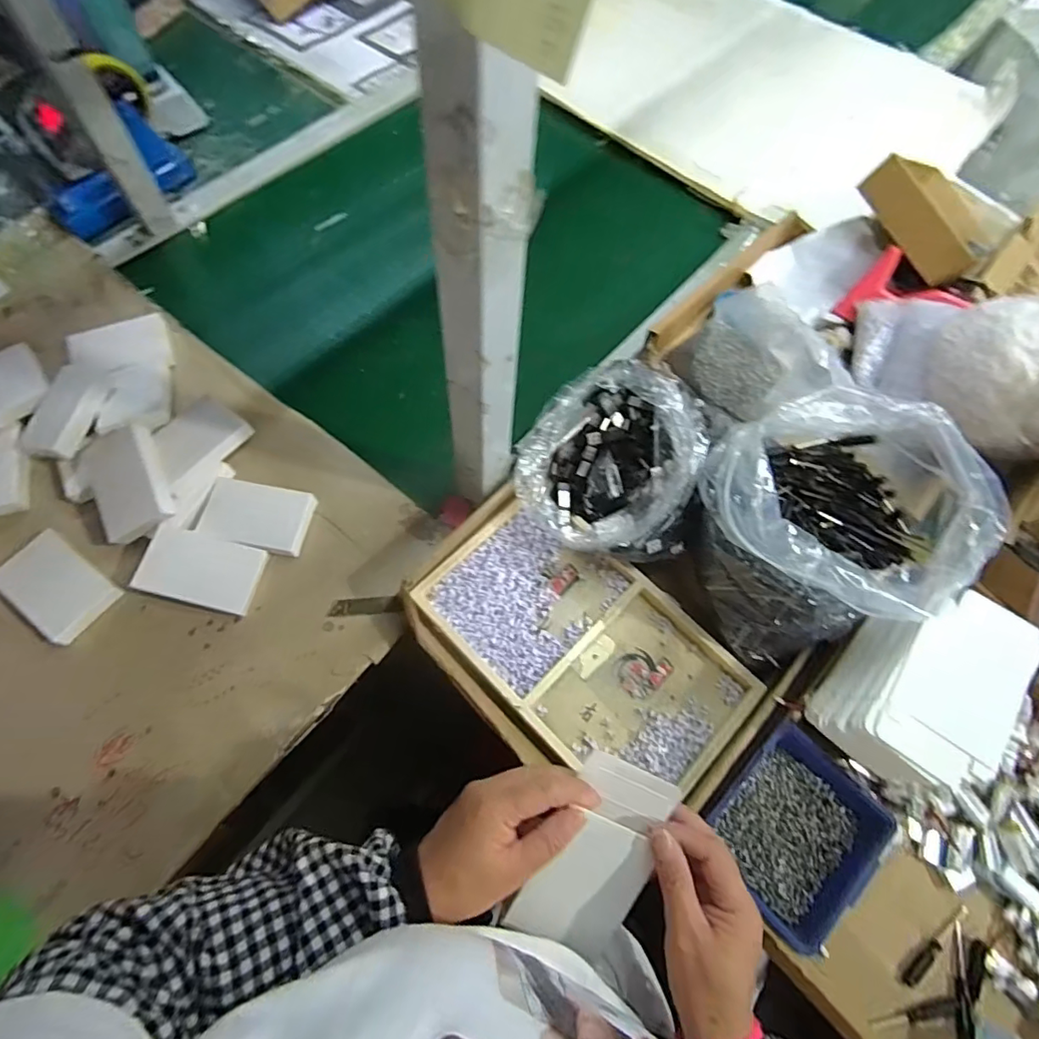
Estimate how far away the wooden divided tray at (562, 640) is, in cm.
56.3
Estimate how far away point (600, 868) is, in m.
0.355
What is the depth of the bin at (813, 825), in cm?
48.2
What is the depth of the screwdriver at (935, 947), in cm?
49.1
